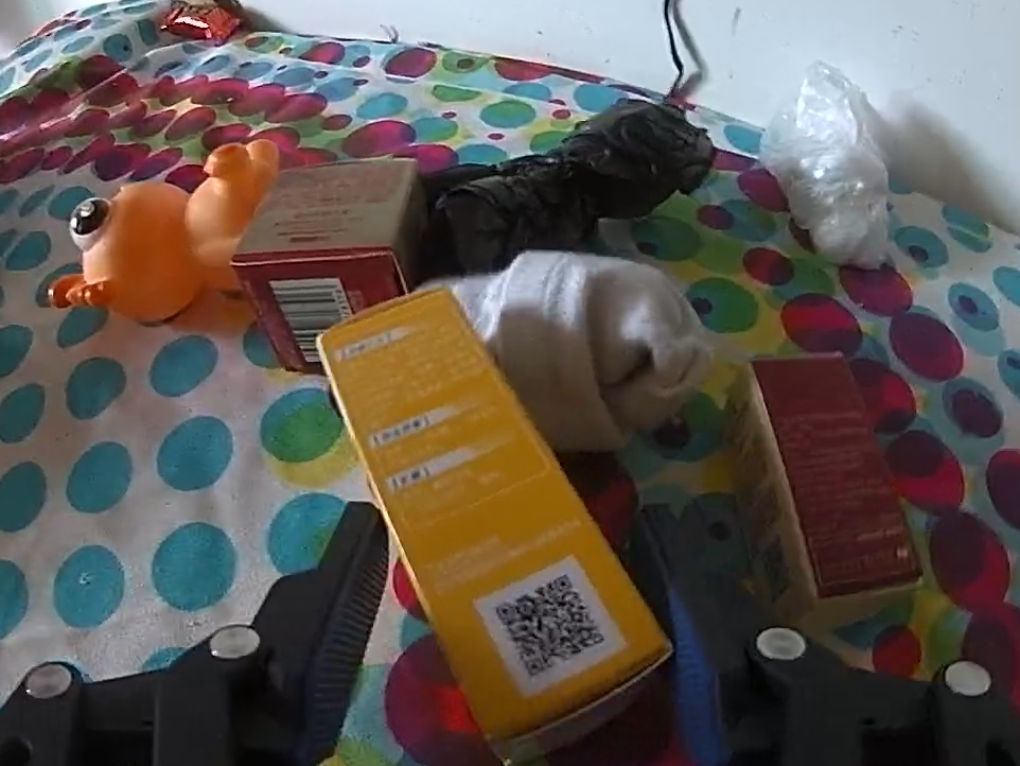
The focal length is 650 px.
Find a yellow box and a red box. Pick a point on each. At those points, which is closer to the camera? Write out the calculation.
Yellow box: at (549, 639), depth ~ 8.8 cm
Red box: at (326, 250), depth ~ 15.2 cm
Depths: 8.8 < 15.2
Closer: yellow box
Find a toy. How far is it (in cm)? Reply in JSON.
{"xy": [155, 246], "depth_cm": 17.3}
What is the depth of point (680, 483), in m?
0.160
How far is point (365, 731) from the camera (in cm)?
12.0
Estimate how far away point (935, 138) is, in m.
0.227
